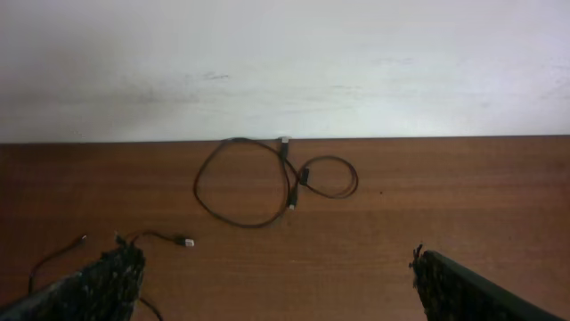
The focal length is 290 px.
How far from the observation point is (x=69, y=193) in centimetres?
52.7

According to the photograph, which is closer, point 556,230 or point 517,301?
point 517,301

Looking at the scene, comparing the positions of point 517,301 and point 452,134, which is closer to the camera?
point 517,301

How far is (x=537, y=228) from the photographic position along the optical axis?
0.50 m

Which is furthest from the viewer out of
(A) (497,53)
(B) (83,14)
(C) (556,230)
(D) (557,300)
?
(C) (556,230)

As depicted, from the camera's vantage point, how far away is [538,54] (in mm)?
405

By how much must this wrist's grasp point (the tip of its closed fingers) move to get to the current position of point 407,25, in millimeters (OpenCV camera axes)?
(154, -204, 265)

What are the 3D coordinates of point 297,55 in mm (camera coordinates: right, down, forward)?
(16, -146, 402)

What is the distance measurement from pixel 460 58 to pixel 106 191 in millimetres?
624

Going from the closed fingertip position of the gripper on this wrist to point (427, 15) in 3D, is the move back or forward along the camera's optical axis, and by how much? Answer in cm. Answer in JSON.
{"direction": "forward", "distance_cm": 25.3}

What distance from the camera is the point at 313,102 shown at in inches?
19.27

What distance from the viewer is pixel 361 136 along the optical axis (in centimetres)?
58.7

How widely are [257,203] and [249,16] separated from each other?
304mm

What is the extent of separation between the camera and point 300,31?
0.37 m

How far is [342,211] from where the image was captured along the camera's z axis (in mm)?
514

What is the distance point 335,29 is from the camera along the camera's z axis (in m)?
0.37

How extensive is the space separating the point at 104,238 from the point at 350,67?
488 mm

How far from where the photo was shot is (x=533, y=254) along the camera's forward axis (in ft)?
1.57

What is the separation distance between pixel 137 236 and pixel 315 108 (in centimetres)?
37.6

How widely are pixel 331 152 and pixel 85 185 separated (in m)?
0.47

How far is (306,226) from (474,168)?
348mm

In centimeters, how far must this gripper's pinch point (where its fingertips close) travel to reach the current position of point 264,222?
41.5

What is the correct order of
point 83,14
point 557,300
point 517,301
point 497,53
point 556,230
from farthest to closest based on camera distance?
1. point 556,230
2. point 557,300
3. point 497,53
4. point 83,14
5. point 517,301

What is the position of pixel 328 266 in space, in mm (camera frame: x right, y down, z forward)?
(69, 170, 468)

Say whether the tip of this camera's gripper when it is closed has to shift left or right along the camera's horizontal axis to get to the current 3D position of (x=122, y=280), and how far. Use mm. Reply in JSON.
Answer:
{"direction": "left", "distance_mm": 46}

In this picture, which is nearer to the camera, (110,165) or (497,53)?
(497,53)

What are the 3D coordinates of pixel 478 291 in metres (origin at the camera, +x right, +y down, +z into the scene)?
(0.048, 0.032, 0.071)
